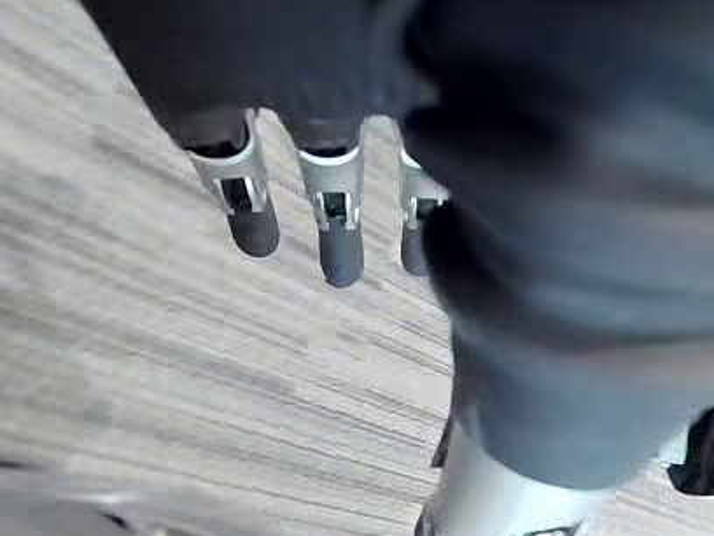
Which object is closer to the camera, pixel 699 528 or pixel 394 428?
pixel 394 428

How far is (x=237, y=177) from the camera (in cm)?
15.6

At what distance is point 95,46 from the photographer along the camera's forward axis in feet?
1.897

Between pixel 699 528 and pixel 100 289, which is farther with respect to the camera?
pixel 699 528

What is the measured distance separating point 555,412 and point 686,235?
32 millimetres

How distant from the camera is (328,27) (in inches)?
3.06

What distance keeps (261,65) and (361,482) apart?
626 mm

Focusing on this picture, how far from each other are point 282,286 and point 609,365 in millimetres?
578

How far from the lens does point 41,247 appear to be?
51.8 cm

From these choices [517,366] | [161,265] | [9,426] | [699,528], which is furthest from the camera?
[699,528]

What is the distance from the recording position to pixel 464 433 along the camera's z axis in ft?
0.319

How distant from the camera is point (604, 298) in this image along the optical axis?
2.57 inches

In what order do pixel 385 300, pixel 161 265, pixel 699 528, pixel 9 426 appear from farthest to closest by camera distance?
pixel 699 528 → pixel 385 300 → pixel 161 265 → pixel 9 426

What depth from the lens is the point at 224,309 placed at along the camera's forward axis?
0.592 metres

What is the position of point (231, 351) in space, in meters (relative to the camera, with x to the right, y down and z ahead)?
(-0.134, 0.092, 0.588)

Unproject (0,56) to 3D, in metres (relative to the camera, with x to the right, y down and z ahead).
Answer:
(-0.313, -0.183, 0.535)

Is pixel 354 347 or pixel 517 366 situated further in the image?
pixel 354 347

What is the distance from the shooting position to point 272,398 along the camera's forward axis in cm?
59.9

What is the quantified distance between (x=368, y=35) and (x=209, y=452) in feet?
1.796

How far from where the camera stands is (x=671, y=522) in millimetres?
949

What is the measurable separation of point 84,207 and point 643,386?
563 mm

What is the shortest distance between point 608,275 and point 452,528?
0.084 m

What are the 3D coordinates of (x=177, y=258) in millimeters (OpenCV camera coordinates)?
(-183, -7, 578)
